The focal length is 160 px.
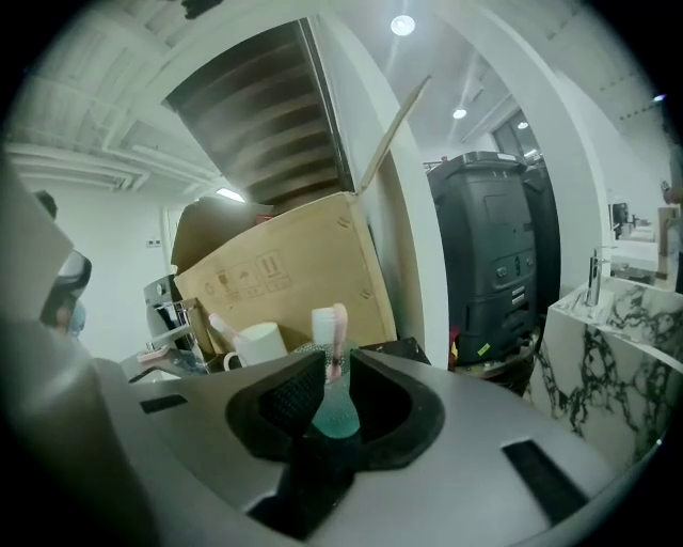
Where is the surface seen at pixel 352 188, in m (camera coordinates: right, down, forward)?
(0.200, -1.141, 2.154)

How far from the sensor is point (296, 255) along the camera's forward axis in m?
0.25

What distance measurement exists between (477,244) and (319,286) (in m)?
0.63

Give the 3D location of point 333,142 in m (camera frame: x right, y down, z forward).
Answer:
(-0.052, -1.277, 1.389)

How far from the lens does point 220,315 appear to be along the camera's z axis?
0.32 metres

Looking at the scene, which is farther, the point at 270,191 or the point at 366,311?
the point at 270,191

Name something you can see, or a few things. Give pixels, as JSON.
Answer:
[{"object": "cup", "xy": [337, 415]}]

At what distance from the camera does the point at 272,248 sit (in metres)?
0.25

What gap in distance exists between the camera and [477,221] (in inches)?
19.63

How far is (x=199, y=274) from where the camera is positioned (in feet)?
0.97

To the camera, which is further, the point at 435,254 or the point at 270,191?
the point at 270,191

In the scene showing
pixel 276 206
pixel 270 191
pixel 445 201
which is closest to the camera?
pixel 445 201

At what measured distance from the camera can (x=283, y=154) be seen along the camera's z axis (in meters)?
1.46

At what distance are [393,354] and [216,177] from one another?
10.071 ft

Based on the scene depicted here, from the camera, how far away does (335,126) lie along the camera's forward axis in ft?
4.50

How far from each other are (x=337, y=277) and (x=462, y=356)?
2.523 feet

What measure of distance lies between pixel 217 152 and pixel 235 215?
5.016 ft

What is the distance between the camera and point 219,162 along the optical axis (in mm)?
1294
